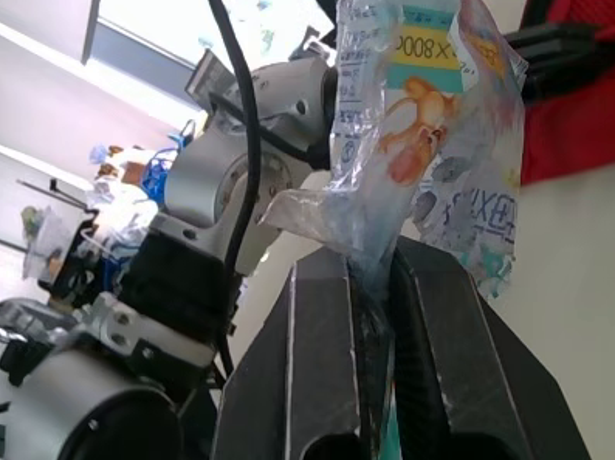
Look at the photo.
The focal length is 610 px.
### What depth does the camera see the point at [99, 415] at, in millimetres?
281 mm

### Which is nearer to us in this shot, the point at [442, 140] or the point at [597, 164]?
the point at [442, 140]

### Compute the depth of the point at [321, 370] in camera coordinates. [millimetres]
64 mm

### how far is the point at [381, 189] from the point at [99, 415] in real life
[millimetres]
239 mm

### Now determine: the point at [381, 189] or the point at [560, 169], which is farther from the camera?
the point at [560, 169]

